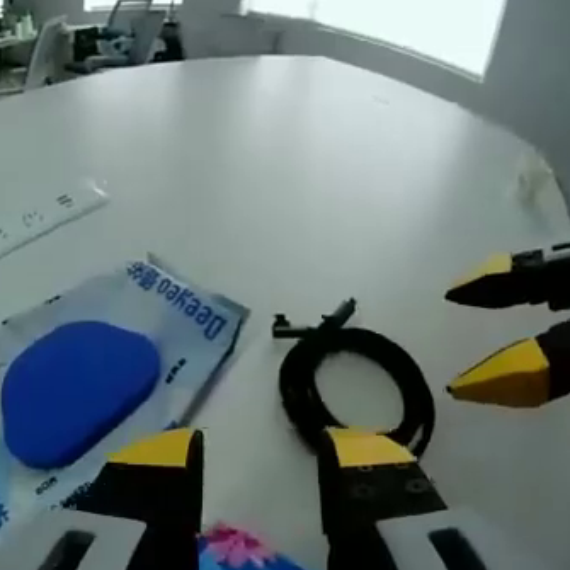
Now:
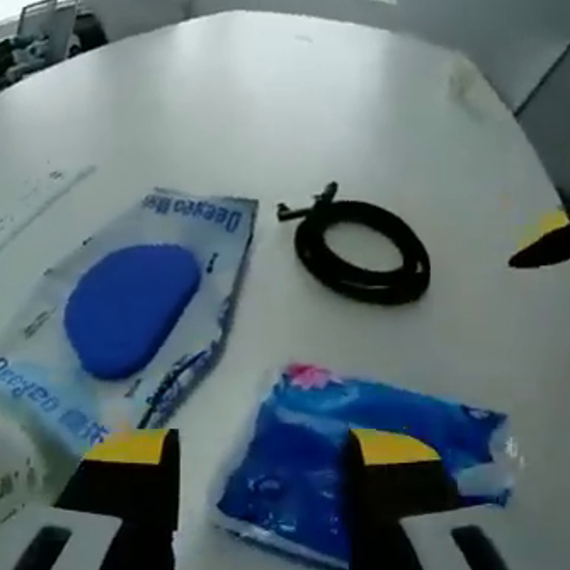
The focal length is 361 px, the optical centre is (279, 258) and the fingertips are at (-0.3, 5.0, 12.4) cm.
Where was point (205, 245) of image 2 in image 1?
[175, 346]
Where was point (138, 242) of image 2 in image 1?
[105, 319]
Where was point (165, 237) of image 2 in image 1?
[137, 321]
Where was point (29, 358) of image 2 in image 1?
out of view
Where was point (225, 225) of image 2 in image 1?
[204, 329]
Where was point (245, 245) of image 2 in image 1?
[220, 360]
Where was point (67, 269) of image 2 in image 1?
[23, 326]
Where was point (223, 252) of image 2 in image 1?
[192, 361]
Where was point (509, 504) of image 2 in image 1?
out of view
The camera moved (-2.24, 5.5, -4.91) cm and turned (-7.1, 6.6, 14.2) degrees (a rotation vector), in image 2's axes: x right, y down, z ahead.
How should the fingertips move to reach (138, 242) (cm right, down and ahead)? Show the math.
In image 1: (105, 319)
Lens distortion: too large to triangulate
Depth by eye ≈ 25.4 cm
Right of the camera ≈ -10.5 cm
Down from the camera ≈ -1.2 cm
From the fingertips = (right, down, depth) - fingertips = (-10.5, -1.2, 25.4) - (-0.3, 5.0, 12.4) = (-10.2, -6.2, 13.0) cm
Would the fingertips close on that exact spot? no
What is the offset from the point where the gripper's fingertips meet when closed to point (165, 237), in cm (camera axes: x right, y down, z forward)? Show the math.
In image 1: (137, 321)
Lens distortion: too large to triangulate
Depth by eye ≈ 26.1 cm
Right of the camera ≈ -8.5 cm
Down from the camera ≈ -1.6 cm
From the fingertips = (right, down, depth) - fingertips = (-8.5, -1.6, 26.1) - (-0.3, 5.0, 12.4) = (-8.2, -6.6, 13.7) cm
Would the fingertips close on that exact spot? no
